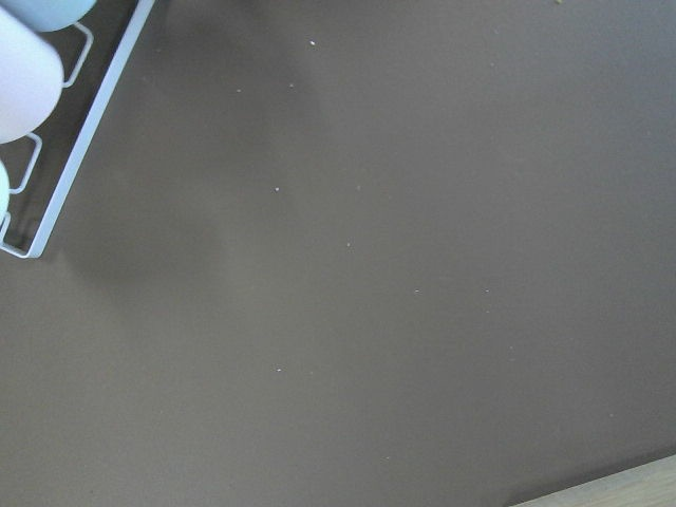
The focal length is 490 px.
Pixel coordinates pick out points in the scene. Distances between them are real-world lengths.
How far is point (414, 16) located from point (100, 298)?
316 millimetres

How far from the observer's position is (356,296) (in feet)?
1.197

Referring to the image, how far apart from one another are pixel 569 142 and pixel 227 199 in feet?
0.837

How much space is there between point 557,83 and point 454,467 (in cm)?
29.1

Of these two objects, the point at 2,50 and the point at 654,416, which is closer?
the point at 2,50

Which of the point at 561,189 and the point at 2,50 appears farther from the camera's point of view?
the point at 561,189

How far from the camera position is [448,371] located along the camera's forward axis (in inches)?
14.25

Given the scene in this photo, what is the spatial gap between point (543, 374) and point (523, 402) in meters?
0.026

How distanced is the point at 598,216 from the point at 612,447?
0.169 m

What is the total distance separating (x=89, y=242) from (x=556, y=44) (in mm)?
377

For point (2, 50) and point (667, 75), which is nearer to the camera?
point (2, 50)

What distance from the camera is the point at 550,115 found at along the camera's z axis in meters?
0.358

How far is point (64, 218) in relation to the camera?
14.74 inches

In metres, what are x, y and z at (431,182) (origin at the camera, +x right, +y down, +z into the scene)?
(0.069, -0.055, 0.362)

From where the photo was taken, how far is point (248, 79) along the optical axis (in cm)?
36.8

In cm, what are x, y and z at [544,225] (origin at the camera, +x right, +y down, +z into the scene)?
(15.0, -2.3, 35.9)

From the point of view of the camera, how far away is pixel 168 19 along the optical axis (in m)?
0.371

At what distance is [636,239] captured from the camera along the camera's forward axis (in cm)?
35.6

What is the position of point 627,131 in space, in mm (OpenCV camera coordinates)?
(210, -91, 356)

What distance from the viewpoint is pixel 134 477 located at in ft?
1.221

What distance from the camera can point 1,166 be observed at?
11.67 inches
